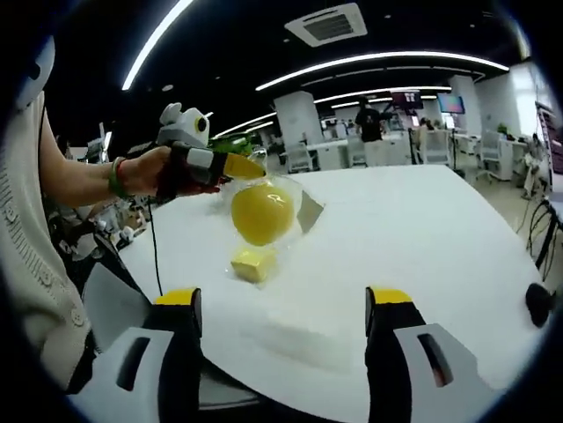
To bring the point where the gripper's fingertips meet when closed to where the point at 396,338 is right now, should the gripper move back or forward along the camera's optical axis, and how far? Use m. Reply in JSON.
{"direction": "back", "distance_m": 0.078}

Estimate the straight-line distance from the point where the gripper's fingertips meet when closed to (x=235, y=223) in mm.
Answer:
133

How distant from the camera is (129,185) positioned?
0.676 feet

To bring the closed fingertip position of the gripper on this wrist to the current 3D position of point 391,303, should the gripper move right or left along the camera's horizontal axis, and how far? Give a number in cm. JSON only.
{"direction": "right", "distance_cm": 4.4}

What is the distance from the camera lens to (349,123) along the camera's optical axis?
5.044m

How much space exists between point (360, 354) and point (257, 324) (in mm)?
175

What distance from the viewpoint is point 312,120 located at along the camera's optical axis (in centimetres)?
515.6

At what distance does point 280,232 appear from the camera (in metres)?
0.219

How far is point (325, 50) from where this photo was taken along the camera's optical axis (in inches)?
103.08

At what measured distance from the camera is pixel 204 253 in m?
0.548

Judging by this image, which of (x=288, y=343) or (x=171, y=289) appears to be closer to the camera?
(x=288, y=343)

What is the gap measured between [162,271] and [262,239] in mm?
478

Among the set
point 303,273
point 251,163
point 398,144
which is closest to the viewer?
point 251,163

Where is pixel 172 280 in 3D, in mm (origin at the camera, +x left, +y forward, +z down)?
(310, 430, 204)

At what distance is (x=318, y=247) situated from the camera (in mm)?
445

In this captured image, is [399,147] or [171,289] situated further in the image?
[399,147]

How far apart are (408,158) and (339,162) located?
1310mm

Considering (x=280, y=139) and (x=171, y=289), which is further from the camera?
(x=280, y=139)

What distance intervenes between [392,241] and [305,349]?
0.306 meters

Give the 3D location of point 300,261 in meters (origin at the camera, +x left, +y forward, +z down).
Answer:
(-0.040, 0.413, 0.121)

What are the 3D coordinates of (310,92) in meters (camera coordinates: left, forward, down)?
(-0.852, 4.976, -3.612)

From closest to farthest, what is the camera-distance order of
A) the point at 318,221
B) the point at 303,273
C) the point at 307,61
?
the point at 303,273
the point at 318,221
the point at 307,61

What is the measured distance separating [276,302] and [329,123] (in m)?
5.814

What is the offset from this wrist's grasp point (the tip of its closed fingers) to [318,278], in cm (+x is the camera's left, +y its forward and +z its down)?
(-5.8, 21.9, 8.2)

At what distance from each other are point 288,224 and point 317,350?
186mm

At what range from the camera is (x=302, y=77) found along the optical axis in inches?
168.14

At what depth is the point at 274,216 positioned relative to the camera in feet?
0.702
